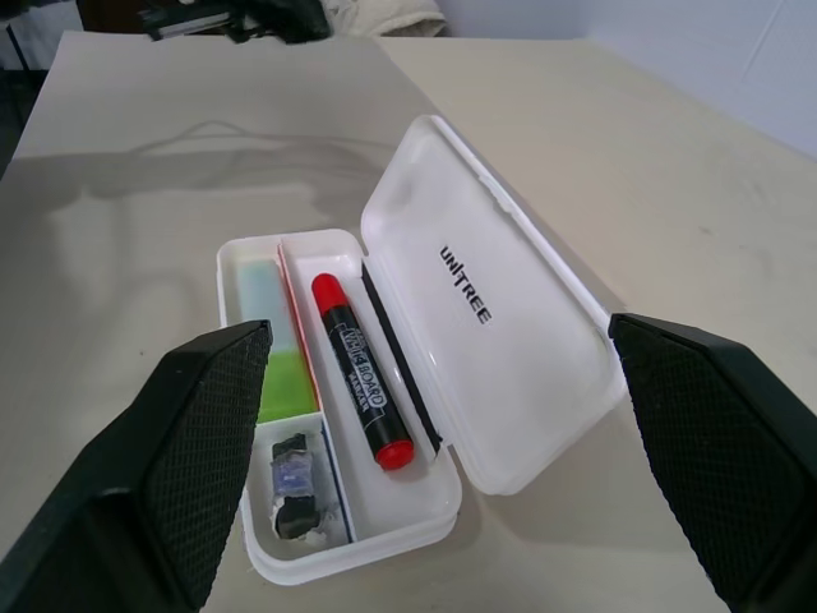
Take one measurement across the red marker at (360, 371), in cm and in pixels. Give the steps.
True size ≈ 1.6 cm
Edges: (345, 377), (376, 365)
Apparent size = sqrt((376 - 345)^2 + (377 - 365)^2) = 33 px
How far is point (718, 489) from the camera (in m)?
0.07
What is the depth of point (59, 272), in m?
0.29
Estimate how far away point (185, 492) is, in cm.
6.3
